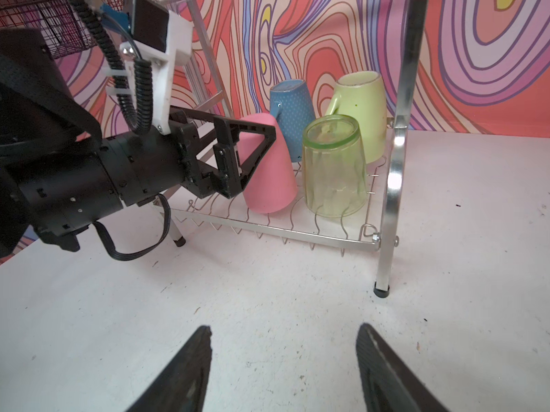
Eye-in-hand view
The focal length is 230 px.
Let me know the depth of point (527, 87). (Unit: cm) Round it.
38
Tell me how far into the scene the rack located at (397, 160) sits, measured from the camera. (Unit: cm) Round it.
18
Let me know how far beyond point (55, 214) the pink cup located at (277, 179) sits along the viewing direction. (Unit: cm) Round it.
12
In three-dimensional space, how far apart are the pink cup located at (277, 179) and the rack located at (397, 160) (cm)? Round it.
14
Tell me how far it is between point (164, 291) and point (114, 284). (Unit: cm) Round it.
9
